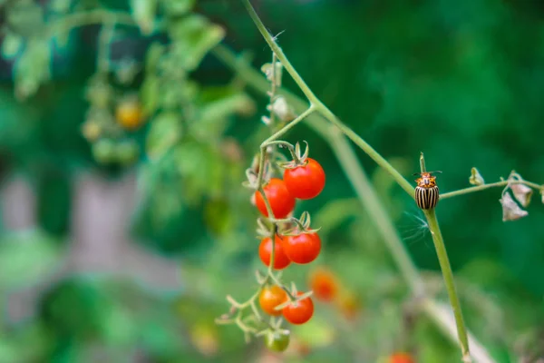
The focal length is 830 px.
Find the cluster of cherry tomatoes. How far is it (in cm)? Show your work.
Position in the image: (289, 243)
Endpoints: (286, 319), (295, 165)
Span in the image = √((295 − 286)² + (319 − 165)²) = 154 px
Physical span ≈ 5.1 cm
Distance = focal length × physical span ÷ span in the image = 830 × 5.1 ÷ 154 = 27.5 cm
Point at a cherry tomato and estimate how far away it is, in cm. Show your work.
Position in the image: (305, 180)
Endpoints: (287, 188), (324, 171)
Span in the image = √((324 − 287)² + (188 − 171)²) = 41 px
Physical span ≈ 1.3 cm
Distance = focal length × physical span ÷ span in the image = 830 × 1.3 ÷ 41 = 26.3 cm
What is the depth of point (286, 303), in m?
0.277
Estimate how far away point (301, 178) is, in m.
0.267
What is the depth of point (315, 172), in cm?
26.8
